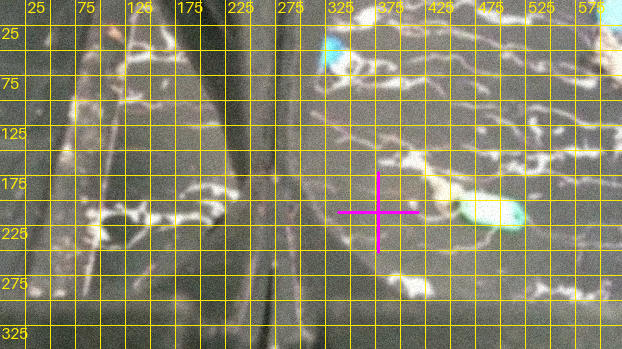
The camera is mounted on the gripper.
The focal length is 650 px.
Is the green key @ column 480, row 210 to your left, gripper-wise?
no
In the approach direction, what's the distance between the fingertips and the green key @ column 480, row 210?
142 millimetres forward.
